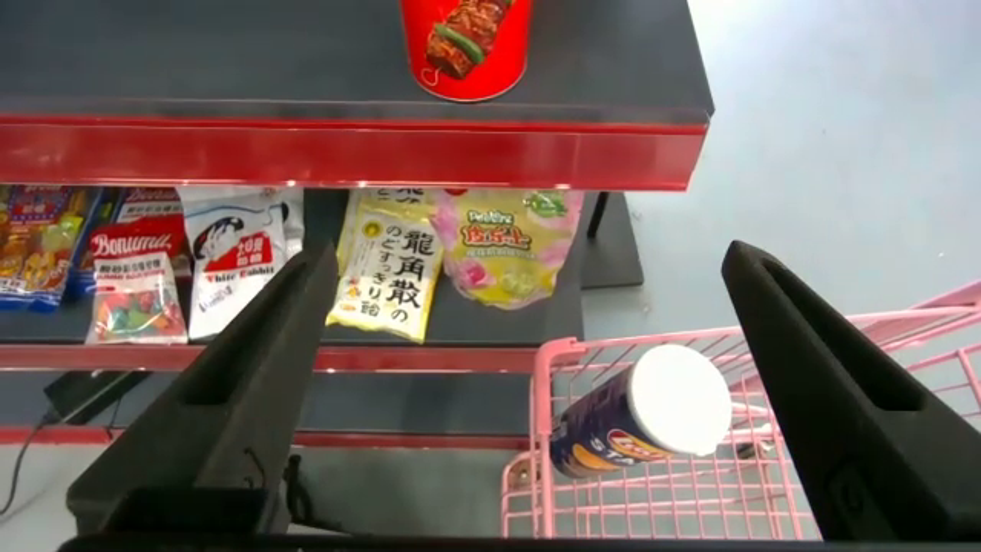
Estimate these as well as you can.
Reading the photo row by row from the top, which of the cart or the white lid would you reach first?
the white lid
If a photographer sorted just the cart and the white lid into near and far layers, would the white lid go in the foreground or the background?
the foreground
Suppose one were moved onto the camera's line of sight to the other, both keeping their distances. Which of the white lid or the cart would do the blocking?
the white lid
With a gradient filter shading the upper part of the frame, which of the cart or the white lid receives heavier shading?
the white lid
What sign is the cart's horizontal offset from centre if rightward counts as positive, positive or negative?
positive
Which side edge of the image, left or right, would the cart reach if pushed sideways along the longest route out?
left
